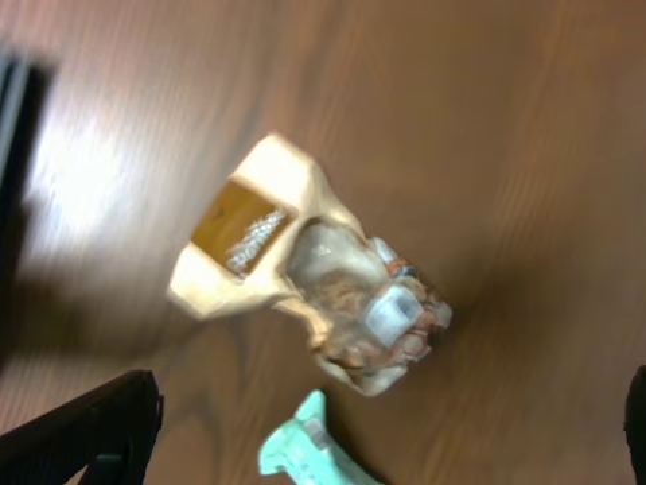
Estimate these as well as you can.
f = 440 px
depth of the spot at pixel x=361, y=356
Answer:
355 millimeters
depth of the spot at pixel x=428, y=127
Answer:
387 millimeters
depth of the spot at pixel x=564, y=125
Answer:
404 millimeters
